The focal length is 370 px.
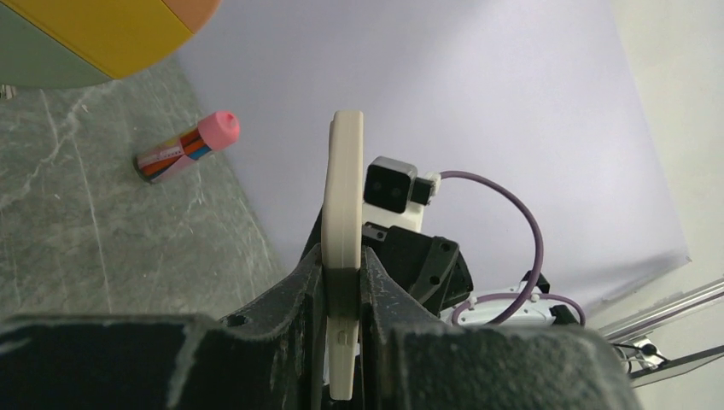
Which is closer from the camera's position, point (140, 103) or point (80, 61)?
point (80, 61)

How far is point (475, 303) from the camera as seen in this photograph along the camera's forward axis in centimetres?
46.3

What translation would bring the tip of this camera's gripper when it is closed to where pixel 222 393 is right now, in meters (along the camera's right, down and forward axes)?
(-0.010, 0.004, -0.107)

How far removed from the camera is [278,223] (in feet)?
2.693

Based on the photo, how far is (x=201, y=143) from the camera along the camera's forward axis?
0.442 meters

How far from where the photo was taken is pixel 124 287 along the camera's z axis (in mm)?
347

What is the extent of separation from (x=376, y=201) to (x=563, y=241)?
0.699 m

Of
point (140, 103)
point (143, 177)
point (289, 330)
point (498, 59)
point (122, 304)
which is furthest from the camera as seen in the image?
point (498, 59)

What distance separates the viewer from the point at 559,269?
863mm

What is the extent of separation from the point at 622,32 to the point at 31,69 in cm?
100.8

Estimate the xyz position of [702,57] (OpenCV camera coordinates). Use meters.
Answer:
(0.759, -0.333, 0.813)

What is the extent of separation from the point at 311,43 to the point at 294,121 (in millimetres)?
168

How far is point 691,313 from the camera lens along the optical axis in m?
0.788

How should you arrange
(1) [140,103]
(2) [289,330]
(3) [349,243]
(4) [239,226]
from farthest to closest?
(4) [239,226]
(1) [140,103]
(3) [349,243]
(2) [289,330]

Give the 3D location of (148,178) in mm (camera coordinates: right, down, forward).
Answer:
(-264, -36, 453)

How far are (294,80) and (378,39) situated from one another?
0.646 feet

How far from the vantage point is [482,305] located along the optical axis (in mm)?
465

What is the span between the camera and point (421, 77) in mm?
781

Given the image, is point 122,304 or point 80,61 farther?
point 122,304

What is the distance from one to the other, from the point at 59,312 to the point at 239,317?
0.955ft

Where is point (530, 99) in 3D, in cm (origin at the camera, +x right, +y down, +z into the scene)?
(36.7, -23.3, 79.4)

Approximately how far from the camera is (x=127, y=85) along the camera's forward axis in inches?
20.28

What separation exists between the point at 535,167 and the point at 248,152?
2.088ft

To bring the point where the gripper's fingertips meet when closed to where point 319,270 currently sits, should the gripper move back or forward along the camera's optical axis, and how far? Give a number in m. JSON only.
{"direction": "back", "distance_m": 0.037}

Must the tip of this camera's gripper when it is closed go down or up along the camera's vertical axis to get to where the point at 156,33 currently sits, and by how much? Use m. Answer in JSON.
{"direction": "up", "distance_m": 0.157}

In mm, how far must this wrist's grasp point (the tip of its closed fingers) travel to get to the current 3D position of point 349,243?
32

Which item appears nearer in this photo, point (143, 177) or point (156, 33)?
point (156, 33)
